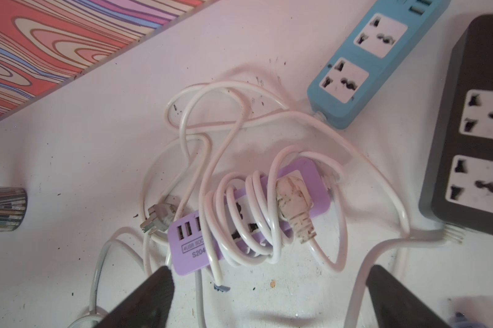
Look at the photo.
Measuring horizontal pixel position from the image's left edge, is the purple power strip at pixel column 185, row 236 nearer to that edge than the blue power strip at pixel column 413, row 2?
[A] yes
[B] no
A

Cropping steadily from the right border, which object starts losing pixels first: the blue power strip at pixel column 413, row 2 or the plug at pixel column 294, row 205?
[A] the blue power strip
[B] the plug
A

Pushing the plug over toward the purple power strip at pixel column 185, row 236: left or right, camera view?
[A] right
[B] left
B

